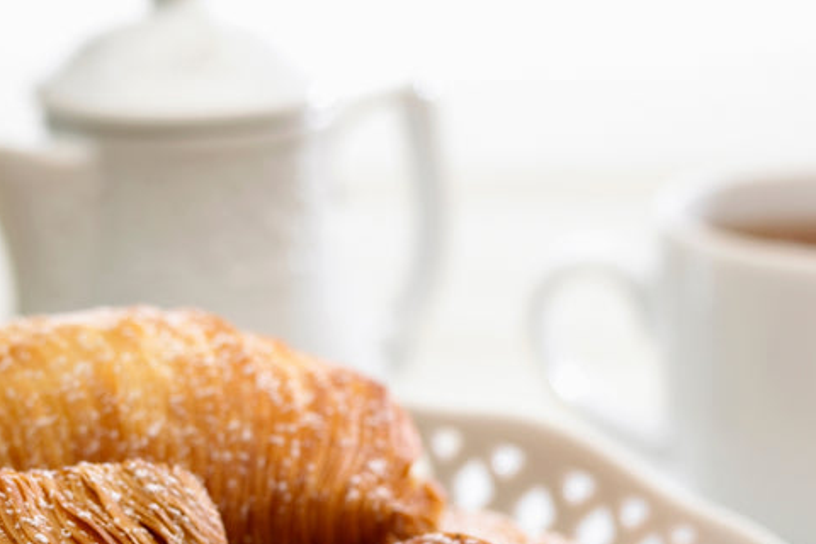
When the teapot handle near 422,206 and point 233,102 are compared by camera distance, the farther is the teapot handle near 422,206.
Point 745,356 lies at roughly 66 centimeters from the camera.
The depth of point 242,305 is 65 centimeters.
The camera sees point 762,468 at a depth of 67 centimeters.
Measured point to point, the teapot handle near 422,206 and point 242,305 are 11 centimeters apart.
